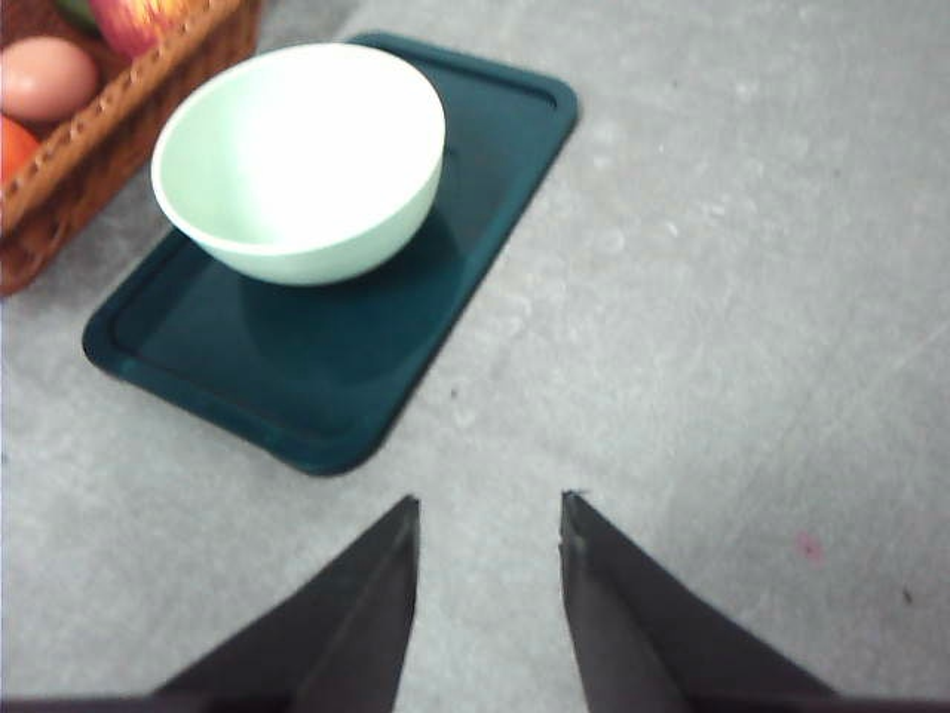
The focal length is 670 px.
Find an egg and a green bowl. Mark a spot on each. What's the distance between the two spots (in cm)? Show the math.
Egg: pixel (51, 77), depth ~ 37.3 cm
Green bowl: pixel (299, 164), depth ~ 35.8 cm
Gap in the image plane ~ 15.1 cm
Depth gap = 37.3 - 35.8 = 1.5 cm
Total distance = sqrt(gap in the image plane**2 + depth gap**2) = sqrt(15.1**2 + 1.5**2) = 15.2 cm
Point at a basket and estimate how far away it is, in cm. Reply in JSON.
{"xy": [86, 155], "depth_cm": 34.4}
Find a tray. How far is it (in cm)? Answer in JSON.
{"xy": [308, 372], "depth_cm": 31.3}
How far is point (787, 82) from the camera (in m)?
0.40
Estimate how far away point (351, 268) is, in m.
0.30
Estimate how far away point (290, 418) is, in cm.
30.1
